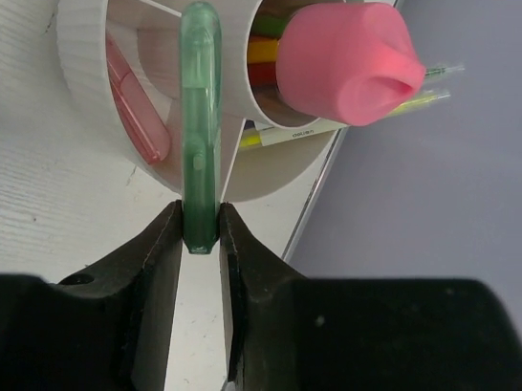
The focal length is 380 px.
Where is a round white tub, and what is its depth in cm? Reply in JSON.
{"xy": [87, 47], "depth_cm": 14.2}
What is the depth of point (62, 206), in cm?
23.4
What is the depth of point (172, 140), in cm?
22.2
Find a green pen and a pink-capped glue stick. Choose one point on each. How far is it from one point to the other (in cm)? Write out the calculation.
Green pen: at (199, 123), depth ~ 11.5 cm
Pink-capped glue stick: at (345, 61), depth ~ 11.6 cm
Offset across the image ~ 5.0 cm
Depth offset = 11.6 - 11.5 = 0.1 cm
Total distance = sqrt(offset across the image**2 + depth offset**2) = sqrt(5.0**2 + 0.1**2) = 5.0 cm
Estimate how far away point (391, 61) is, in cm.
11.5
